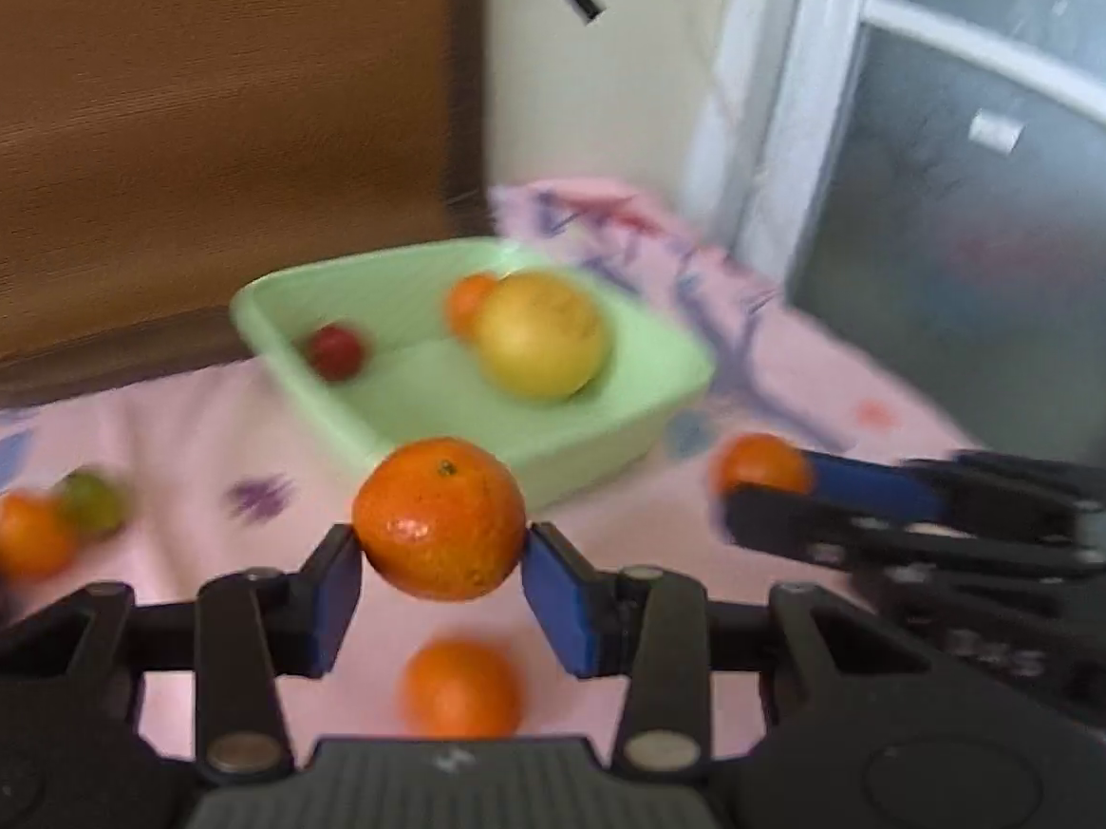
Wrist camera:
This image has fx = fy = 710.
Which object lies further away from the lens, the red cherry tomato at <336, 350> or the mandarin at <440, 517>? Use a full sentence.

Of the red cherry tomato at <336, 350> and the mandarin at <440, 517>, the more distant from the viewpoint is the red cherry tomato.

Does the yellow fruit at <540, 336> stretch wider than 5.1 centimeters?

yep

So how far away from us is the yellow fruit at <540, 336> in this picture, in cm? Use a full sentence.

The yellow fruit at <540, 336> lies at roughly 31.8 centimeters from the camera.

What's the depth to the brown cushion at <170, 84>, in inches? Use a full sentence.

Measured from the camera, the brown cushion at <170, 84> is 13.9 inches away.

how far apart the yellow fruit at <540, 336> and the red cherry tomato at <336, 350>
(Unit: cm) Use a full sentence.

In the real scene, the yellow fruit at <540, 336> and the red cherry tomato at <336, 350> are separated by 9.8 centimeters, point to point.

